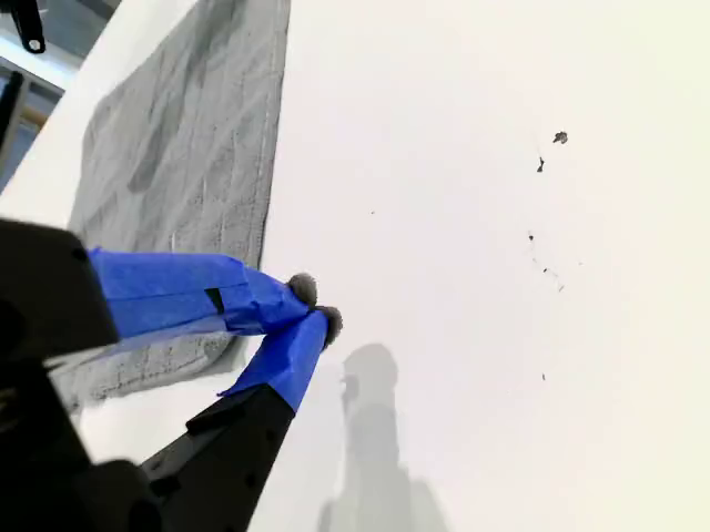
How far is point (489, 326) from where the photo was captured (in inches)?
4.96

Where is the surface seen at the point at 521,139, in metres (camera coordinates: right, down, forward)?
(0.044, -0.034, 0.135)

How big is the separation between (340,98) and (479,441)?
0.460ft

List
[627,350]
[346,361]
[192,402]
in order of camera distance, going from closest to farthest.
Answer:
[627,350], [346,361], [192,402]

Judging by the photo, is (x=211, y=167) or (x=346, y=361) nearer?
(x=346, y=361)

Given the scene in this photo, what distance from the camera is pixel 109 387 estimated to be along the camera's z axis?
262mm

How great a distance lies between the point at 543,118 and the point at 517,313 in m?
0.053

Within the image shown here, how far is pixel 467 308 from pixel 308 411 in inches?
2.52

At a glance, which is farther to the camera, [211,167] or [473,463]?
[211,167]

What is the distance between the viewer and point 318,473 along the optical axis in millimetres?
151

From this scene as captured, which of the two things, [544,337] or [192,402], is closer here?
[544,337]

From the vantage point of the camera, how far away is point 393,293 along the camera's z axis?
0.151 meters

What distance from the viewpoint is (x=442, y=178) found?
15.0 cm

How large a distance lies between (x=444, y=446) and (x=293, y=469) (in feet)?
0.185

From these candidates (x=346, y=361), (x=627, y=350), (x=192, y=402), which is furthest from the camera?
(x=192, y=402)

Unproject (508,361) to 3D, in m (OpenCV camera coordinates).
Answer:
(0.036, 0.023, 0.120)

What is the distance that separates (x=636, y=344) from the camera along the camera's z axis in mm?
103

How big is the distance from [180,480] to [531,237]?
0.094 metres

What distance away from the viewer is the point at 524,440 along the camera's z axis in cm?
11.3

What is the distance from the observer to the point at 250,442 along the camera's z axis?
0.088m

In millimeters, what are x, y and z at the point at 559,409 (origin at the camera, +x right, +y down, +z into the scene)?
(44, 31, 110)

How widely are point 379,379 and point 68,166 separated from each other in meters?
0.454

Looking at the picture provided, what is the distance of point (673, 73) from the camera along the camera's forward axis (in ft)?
0.370
